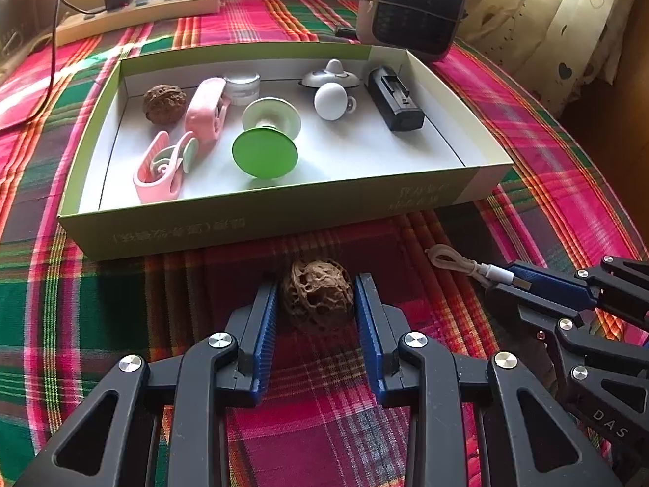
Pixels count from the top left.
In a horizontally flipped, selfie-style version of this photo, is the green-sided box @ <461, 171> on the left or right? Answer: left
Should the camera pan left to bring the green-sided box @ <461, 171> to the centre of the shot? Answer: no
